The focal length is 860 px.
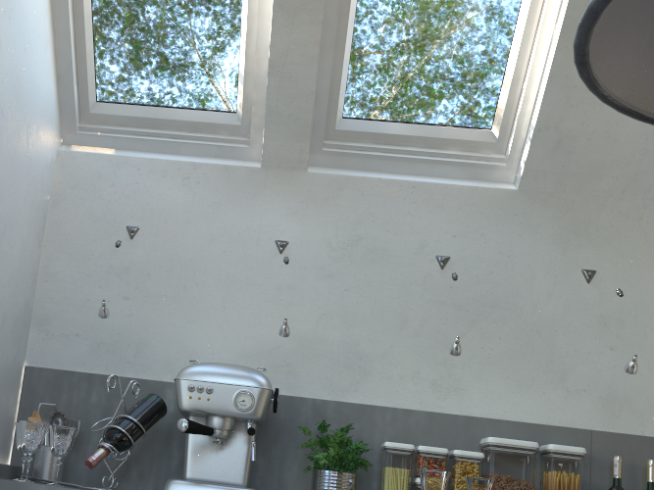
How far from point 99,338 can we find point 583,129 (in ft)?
6.35

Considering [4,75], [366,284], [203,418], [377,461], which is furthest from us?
[366,284]

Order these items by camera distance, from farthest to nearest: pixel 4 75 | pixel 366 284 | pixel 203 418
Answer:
pixel 366 284 > pixel 203 418 > pixel 4 75

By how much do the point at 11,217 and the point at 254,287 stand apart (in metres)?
0.94

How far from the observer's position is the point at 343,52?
332 cm

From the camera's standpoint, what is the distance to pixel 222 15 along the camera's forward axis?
10.8 ft

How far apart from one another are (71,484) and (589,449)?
6.02 ft

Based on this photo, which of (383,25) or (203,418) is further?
(383,25)

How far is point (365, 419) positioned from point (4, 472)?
51.3 inches

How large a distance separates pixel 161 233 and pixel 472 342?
4.05 feet

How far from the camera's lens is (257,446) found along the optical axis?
10.1ft

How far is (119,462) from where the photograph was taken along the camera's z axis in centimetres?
302

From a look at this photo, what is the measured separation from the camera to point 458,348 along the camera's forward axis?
2930 millimetres

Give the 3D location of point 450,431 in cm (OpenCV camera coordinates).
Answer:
(44, 68, 315)

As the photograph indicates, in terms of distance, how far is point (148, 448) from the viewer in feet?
9.99

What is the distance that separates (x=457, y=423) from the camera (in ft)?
10.4

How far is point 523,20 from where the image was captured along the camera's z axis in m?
3.28

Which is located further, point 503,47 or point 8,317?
point 503,47

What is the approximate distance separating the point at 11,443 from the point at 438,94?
210 centimetres

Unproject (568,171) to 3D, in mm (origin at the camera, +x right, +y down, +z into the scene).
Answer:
(885, -265, 3408)

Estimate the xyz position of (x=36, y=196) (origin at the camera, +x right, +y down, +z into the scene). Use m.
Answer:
(-1.08, -0.19, 3.13)

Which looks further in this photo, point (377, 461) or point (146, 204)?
point (146, 204)

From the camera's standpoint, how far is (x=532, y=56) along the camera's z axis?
3.29 metres
